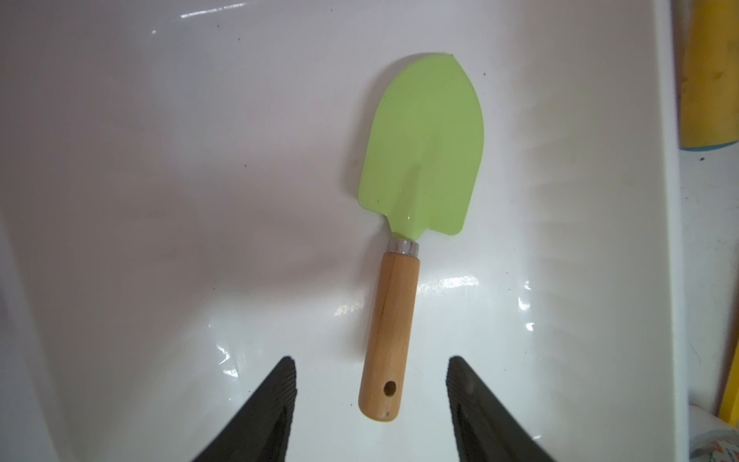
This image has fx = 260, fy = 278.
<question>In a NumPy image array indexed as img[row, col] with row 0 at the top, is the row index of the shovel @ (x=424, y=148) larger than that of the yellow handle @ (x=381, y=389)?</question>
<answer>no</answer>
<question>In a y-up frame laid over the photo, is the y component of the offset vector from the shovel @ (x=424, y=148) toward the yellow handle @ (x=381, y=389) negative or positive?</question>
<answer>negative</answer>
